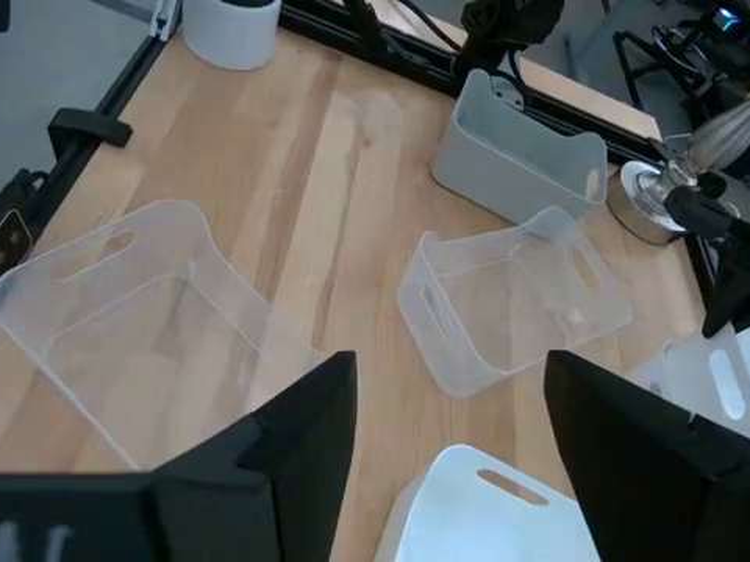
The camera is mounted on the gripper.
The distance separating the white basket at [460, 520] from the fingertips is 320 mm.
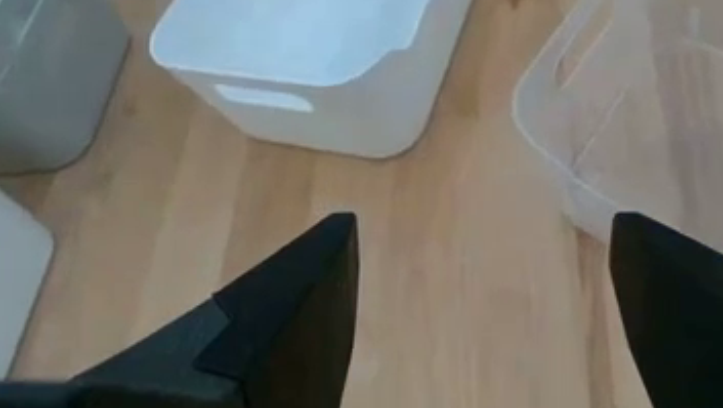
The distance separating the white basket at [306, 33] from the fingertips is 347 mm.
